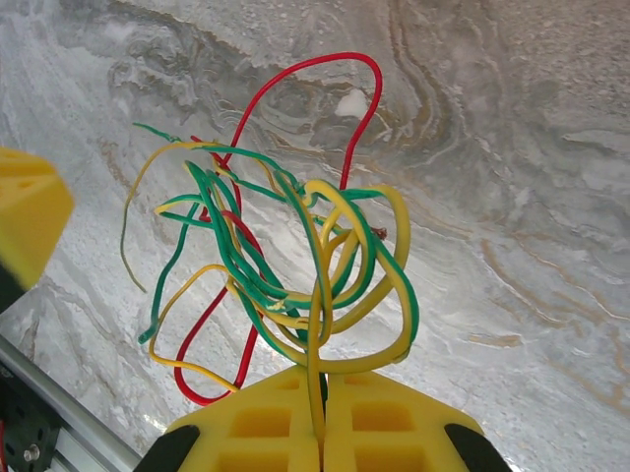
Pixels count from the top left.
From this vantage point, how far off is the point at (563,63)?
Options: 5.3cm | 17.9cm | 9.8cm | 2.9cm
17.9cm
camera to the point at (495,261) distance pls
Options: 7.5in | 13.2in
7.5in
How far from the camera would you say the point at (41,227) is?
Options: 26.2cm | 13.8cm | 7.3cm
13.8cm
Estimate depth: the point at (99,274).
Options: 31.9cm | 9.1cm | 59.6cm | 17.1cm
31.9cm
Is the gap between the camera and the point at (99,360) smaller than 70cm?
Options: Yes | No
Yes
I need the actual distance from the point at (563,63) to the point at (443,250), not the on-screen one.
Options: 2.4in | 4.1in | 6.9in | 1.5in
4.1in
